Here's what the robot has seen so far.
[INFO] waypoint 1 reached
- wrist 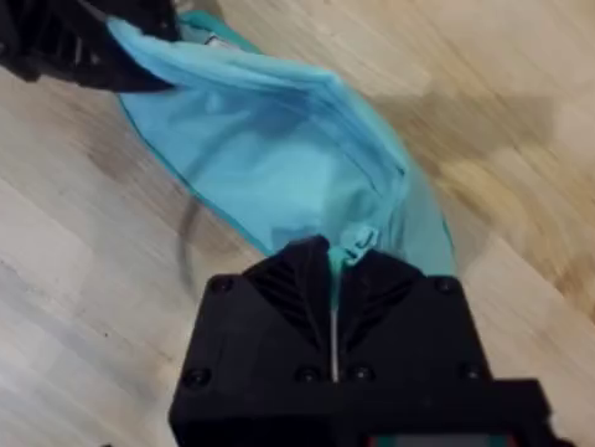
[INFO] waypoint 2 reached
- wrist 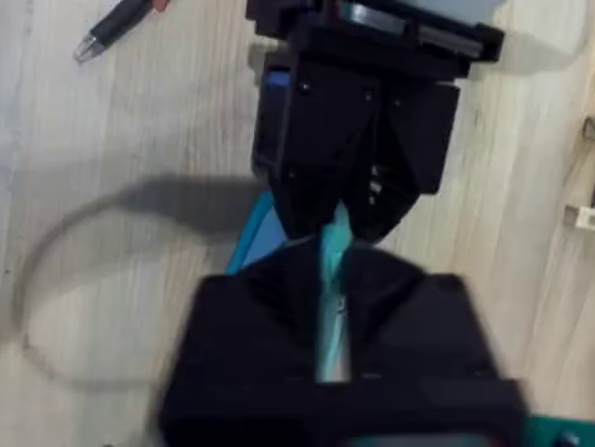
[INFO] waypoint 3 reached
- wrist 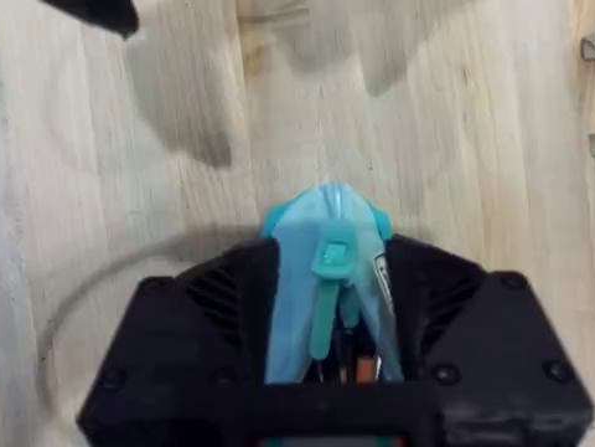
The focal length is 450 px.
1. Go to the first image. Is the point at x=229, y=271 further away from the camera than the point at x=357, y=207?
yes
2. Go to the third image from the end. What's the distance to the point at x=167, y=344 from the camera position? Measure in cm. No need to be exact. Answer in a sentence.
I'd estimate 32 centimetres.
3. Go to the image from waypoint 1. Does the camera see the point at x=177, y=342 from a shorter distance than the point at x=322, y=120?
no
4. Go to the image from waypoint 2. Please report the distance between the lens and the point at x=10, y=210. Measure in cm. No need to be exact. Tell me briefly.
Somewhere near 28 centimetres.
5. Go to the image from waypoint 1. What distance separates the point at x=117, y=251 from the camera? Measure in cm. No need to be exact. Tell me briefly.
Around 31 centimetres.
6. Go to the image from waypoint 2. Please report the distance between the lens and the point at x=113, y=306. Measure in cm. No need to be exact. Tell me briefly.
Looks like 29 centimetres.
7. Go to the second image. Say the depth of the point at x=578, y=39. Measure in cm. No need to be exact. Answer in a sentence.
I'd estimate 32 centimetres.
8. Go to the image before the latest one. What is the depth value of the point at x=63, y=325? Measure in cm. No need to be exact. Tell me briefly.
Roughly 29 centimetres.
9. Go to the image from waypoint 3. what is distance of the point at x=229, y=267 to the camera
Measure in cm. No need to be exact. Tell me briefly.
Approximately 17 centimetres.
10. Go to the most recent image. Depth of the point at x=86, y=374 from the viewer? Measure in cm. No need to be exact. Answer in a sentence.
The depth is 28 centimetres.
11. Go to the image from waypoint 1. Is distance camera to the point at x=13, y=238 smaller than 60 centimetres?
yes
